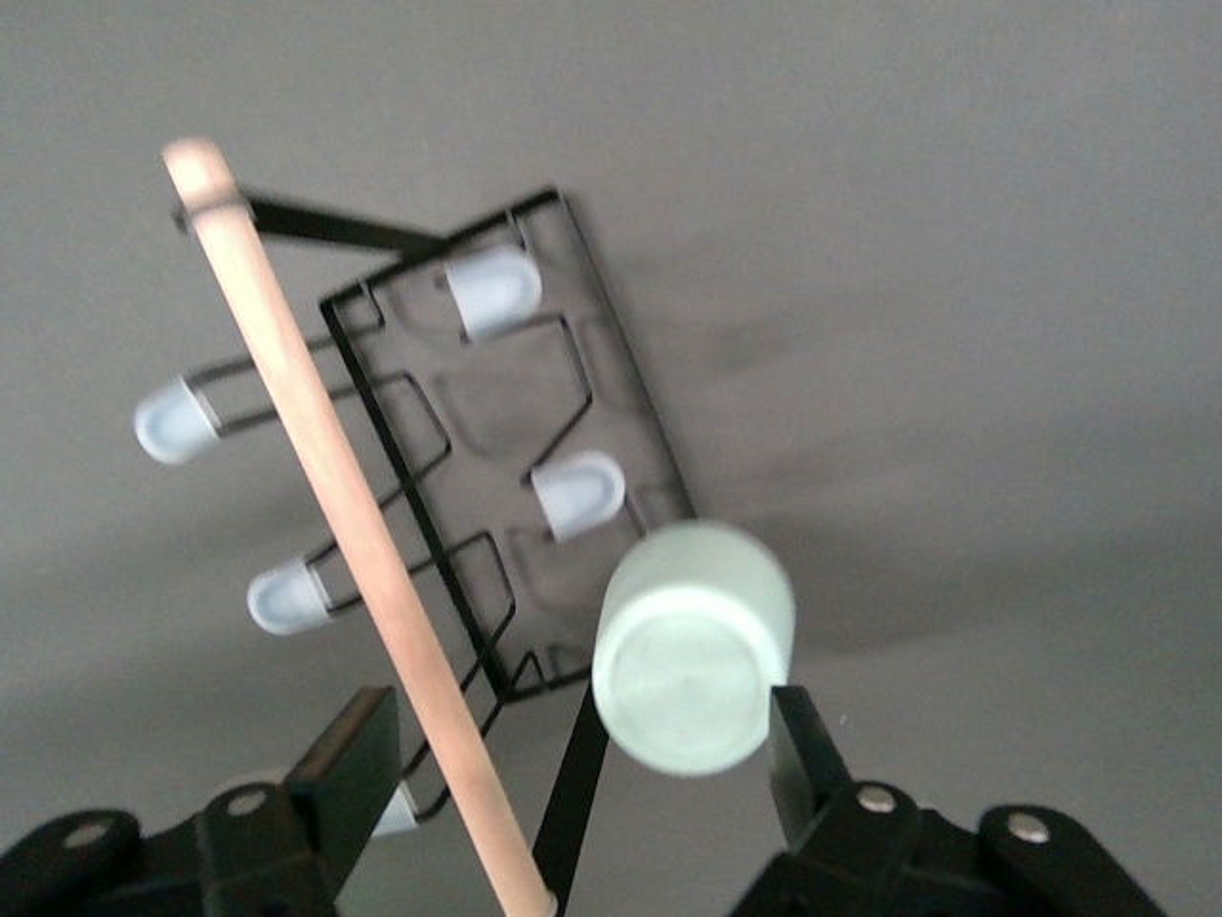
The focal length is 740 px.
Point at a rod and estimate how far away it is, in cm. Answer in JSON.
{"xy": [327, 438], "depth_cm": 19.4}
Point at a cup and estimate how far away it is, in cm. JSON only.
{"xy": [690, 648], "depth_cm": 21.1}
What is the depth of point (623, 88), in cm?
33.4
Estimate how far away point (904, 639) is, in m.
0.37
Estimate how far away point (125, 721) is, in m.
0.43
